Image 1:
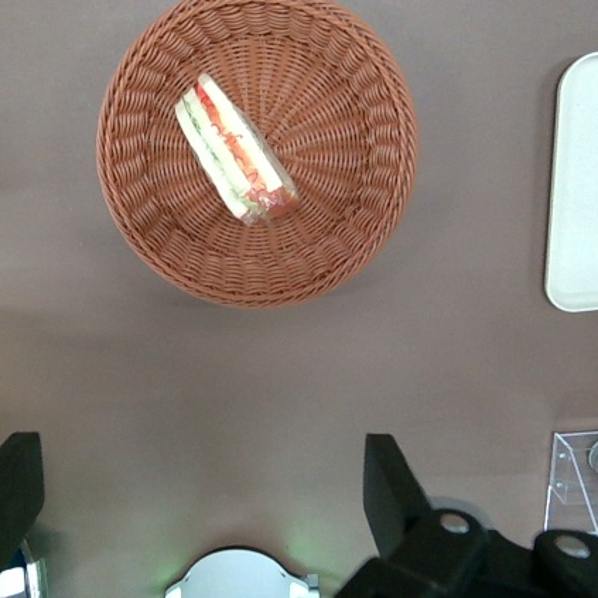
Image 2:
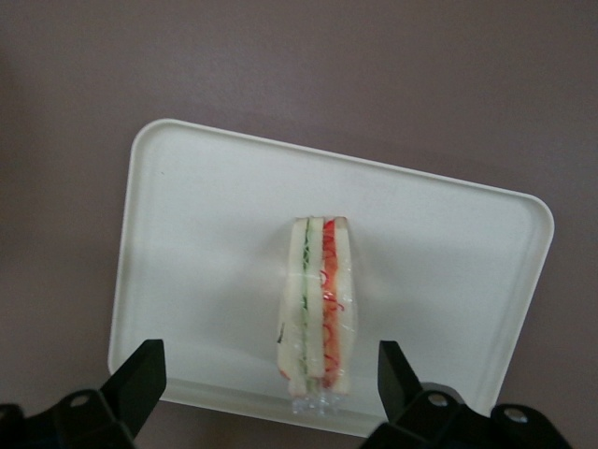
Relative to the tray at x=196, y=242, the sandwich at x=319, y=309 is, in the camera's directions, 4 in right, 2 in down and 2 in back.
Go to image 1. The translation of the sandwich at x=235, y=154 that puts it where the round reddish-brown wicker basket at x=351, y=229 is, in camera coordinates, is 4 in right, 2 in down and 4 in forward.
